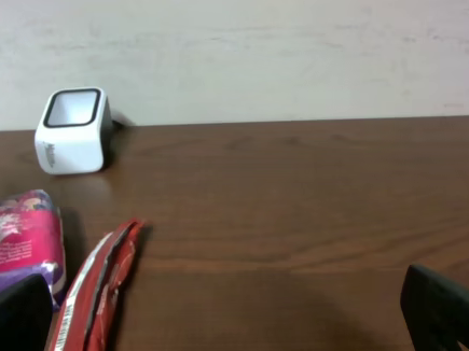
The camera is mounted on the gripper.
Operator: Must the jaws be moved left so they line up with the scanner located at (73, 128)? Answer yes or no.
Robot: yes
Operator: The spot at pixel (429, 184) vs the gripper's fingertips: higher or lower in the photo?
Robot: higher
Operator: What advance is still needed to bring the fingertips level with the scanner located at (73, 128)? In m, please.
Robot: ~0.370 meters
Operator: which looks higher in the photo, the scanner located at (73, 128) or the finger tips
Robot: the scanner located at (73, 128)
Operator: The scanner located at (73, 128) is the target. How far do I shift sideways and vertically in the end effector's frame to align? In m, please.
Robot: left by 0.193 meters, down by 0.063 meters
